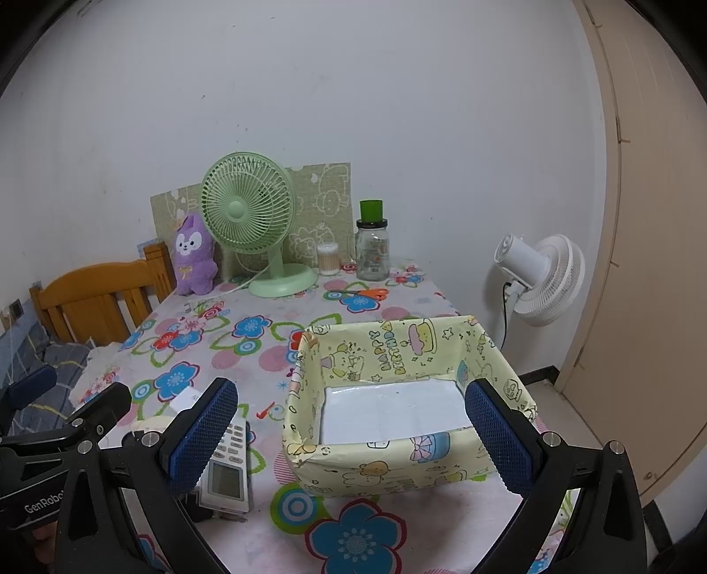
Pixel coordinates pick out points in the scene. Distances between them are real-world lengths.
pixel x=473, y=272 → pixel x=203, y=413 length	87.5 centimeters
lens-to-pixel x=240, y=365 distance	38.5 centimeters
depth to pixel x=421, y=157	64.8 centimeters
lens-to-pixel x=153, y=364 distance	38.4 centimeters
